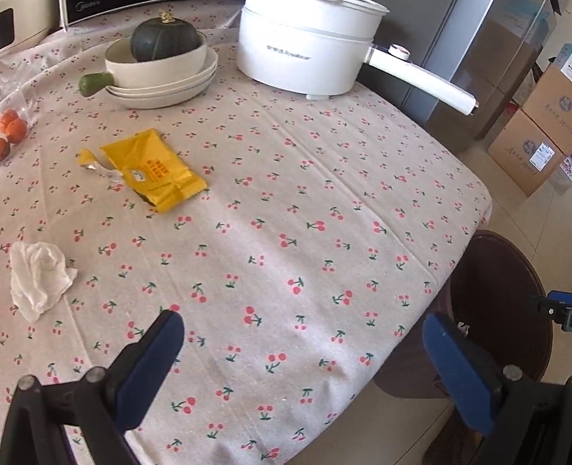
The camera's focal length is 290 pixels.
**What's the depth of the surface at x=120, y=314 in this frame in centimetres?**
19.7

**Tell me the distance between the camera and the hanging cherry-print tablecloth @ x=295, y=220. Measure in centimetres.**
27.0

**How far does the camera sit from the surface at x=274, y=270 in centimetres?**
24.0

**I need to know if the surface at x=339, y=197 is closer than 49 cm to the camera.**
yes

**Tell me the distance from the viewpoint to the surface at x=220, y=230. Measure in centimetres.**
25.7

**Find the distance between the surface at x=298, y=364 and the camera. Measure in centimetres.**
20.1

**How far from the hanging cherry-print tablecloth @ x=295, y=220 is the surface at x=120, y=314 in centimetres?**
18.0

